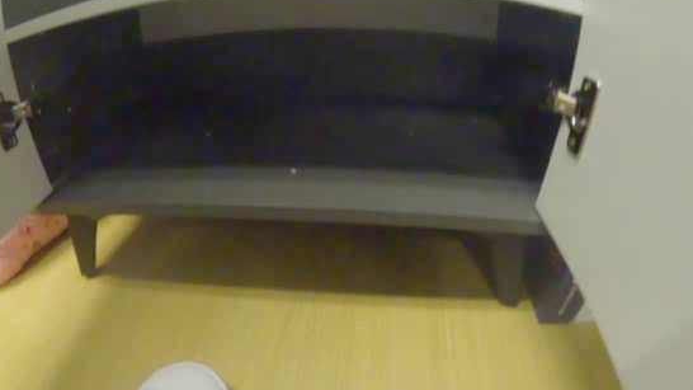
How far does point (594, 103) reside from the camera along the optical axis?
0.212m

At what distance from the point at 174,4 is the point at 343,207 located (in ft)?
1.371

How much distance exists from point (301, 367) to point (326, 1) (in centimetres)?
44.9

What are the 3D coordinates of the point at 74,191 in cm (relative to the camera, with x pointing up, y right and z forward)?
(1.5, -23.3, 29.7)

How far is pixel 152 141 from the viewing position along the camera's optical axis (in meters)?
0.384

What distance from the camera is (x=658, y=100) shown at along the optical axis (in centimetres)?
15.4

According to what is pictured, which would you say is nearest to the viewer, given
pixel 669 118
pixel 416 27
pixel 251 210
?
pixel 669 118

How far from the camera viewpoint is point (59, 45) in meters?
0.296

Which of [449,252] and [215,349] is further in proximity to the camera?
[449,252]

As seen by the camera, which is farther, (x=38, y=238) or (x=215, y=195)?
(x=38, y=238)

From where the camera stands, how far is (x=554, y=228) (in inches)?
10.08

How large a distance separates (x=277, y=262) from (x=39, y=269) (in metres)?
0.285

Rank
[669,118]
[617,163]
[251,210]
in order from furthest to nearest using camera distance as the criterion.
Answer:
1. [251,210]
2. [617,163]
3. [669,118]

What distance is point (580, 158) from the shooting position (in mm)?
228

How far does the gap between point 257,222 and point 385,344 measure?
0.214m

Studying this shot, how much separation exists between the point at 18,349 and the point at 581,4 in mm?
559

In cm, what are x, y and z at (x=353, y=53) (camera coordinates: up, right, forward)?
(20.0, 0.9, 47.9)

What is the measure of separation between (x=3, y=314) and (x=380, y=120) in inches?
18.84

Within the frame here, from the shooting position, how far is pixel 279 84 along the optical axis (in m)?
0.504

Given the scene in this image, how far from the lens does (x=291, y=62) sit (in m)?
0.490

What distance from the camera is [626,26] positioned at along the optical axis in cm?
17.1

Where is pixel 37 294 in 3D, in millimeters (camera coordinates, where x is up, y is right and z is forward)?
(-102, -332, 332)

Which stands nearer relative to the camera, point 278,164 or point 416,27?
point 278,164
